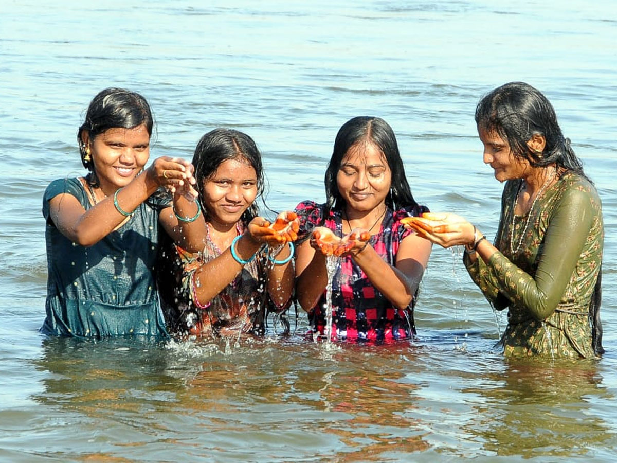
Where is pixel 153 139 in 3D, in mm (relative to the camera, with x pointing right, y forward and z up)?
(-1763, 23203, 1047)

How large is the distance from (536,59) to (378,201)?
26.5 meters

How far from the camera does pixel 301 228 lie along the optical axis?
35.1 ft

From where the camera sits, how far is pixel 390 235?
10.8m

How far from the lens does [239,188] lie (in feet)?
34.5

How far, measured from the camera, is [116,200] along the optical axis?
948 cm

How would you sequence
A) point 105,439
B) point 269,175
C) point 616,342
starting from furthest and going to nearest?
1. point 269,175
2. point 616,342
3. point 105,439

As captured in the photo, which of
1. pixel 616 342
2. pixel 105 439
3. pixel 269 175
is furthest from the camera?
pixel 269 175

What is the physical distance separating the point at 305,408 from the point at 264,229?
89 cm

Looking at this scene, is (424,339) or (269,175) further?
(269,175)

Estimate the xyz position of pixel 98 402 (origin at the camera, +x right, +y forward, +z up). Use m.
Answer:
(-0.96, 9.27, -0.78)

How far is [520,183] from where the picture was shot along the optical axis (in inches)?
403

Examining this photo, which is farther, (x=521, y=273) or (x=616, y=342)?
(x=616, y=342)

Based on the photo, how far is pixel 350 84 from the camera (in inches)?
1240

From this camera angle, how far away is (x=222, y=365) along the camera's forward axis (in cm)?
1045

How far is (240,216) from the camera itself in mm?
10992

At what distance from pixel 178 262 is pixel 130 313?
42 centimetres

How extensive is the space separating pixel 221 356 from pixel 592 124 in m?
16.2

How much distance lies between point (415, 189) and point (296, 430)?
1124cm

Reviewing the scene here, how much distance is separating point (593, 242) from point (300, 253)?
176 cm

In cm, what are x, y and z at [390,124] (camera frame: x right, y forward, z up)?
(104, 2577, 136)

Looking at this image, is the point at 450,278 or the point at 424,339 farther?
the point at 450,278

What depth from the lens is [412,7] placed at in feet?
180
